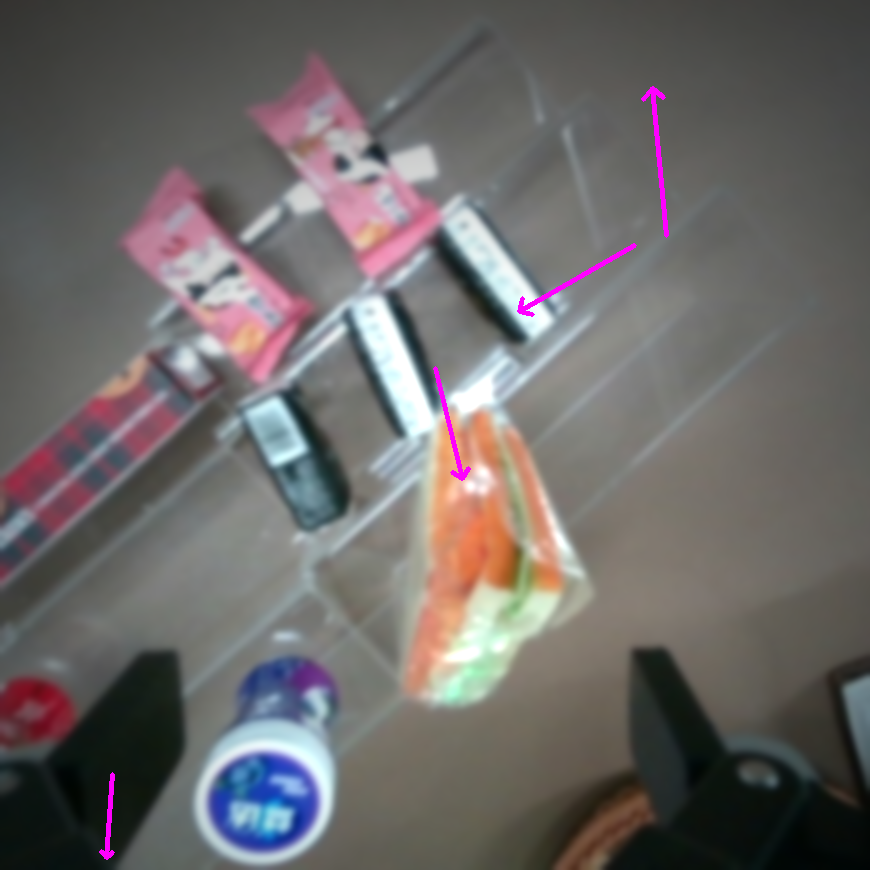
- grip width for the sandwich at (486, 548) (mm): 62
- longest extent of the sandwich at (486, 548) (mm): 124
